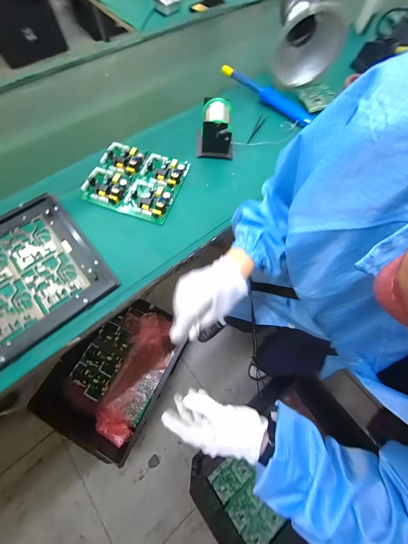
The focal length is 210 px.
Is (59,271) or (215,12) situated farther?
(215,12)

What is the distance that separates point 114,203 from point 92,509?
48.64 inches

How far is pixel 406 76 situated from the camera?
13.8cm

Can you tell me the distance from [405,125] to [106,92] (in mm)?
831

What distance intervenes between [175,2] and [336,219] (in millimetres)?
1261

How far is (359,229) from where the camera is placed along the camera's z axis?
7.04 inches

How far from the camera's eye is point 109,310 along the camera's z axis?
14.66 inches

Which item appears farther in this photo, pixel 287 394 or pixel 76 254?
pixel 287 394

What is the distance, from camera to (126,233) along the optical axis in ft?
1.37

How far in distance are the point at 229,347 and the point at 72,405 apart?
0.72 metres

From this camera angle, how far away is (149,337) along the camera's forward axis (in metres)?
0.88

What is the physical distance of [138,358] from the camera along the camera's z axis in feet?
2.99

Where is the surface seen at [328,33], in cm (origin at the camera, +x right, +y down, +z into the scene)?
(34.3, -65.6, 57.1)

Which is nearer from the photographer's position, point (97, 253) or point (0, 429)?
point (97, 253)

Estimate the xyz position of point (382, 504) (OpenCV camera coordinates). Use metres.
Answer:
(0.202, 0.262, 0.235)

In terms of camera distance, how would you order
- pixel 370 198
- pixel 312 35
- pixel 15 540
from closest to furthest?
1. pixel 370 198
2. pixel 312 35
3. pixel 15 540

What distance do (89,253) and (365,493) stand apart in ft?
1.73

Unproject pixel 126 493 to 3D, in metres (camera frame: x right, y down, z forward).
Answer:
(-0.328, 0.938, 0.880)

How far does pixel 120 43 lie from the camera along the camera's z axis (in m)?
0.72

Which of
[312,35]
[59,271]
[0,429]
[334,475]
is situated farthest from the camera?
[0,429]

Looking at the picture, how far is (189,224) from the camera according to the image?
0.44 metres

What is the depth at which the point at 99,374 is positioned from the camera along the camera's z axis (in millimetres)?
903

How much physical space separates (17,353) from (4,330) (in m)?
0.05
